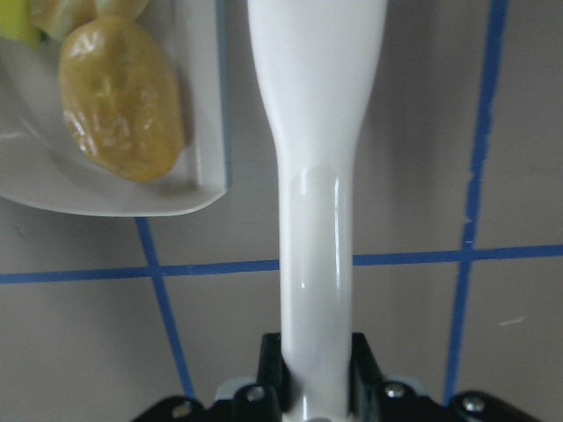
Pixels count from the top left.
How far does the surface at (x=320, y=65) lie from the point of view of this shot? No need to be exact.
Somewhere near 12 cm.
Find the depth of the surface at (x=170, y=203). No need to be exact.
It's roughly 30 cm from the lens.
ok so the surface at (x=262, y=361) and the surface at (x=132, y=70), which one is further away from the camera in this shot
Looks like the surface at (x=132, y=70).
